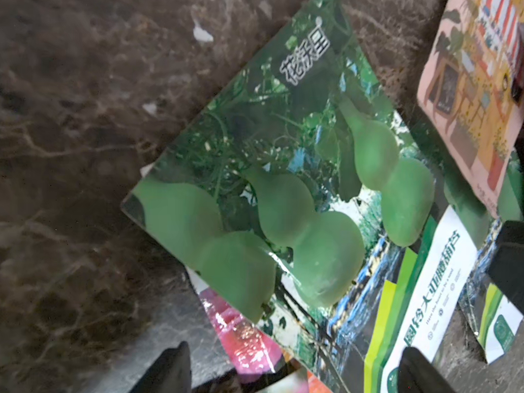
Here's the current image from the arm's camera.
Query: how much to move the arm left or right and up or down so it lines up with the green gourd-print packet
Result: Correction is 0.2 cm to the right and 2.2 cm up.
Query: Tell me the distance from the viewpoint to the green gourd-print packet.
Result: Roughly 13.3 cm from the viewpoint.
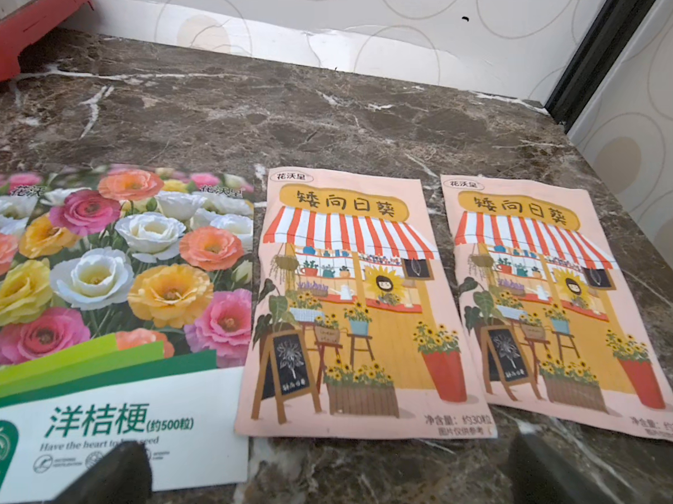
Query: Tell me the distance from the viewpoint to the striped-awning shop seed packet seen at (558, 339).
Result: Roughly 20.9 cm from the viewpoint.
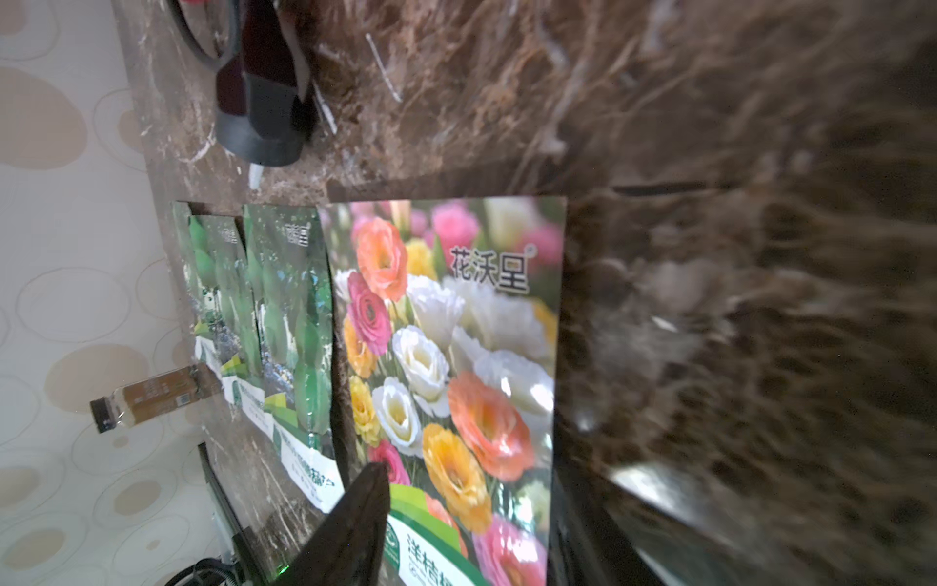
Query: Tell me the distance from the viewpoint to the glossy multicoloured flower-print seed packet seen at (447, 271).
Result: Roughly 10.4 cm from the viewpoint.
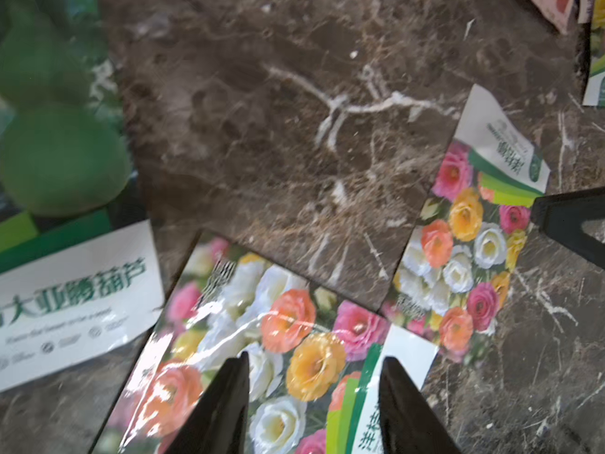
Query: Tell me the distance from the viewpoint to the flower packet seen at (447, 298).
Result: Roughly 22.5 cm from the viewpoint.
